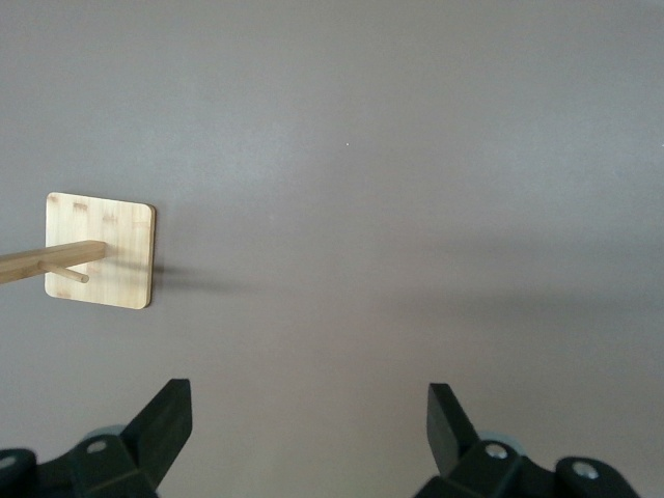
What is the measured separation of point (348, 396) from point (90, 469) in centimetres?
55.1

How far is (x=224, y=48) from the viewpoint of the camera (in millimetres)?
556

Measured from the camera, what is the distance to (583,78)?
1.777 ft

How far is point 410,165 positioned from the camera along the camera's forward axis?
568 millimetres

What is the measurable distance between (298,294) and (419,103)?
0.32m

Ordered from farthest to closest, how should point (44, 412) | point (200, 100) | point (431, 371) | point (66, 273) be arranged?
point (44, 412) → point (431, 371) → point (200, 100) → point (66, 273)

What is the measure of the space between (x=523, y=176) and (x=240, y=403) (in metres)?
0.54

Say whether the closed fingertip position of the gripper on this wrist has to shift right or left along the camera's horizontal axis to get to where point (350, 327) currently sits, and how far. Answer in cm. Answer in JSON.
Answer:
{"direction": "right", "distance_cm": 3.3}

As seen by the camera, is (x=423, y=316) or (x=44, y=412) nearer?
(x=423, y=316)

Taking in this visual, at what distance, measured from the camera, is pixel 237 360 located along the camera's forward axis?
0.62 m

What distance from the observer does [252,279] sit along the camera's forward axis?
1.975 ft

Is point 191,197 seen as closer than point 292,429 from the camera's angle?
Yes

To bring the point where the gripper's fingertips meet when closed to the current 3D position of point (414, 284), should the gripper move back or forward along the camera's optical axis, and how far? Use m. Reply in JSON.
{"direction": "forward", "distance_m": 0.428}

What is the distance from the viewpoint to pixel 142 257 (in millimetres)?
593

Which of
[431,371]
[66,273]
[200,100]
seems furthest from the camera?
[431,371]

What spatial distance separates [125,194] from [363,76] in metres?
0.39

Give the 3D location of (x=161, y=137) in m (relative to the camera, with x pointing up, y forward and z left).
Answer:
(0.168, 0.578, 0.251)

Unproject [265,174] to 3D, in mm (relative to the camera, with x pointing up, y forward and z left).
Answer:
(113, 579, 101)

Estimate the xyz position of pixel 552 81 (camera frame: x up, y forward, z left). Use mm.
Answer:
(235, 544, -296)

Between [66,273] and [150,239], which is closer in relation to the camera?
[66,273]

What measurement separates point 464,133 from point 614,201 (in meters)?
0.23

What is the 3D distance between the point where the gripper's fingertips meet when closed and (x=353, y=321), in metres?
0.44

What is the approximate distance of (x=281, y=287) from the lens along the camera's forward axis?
602 millimetres

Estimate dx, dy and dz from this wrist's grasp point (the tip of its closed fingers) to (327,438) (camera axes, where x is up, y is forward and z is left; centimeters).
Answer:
(-23.0, 46.8, 0.2)

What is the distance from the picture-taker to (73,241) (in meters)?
0.59

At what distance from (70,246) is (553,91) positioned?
2.246 ft

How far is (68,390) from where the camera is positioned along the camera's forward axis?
641mm
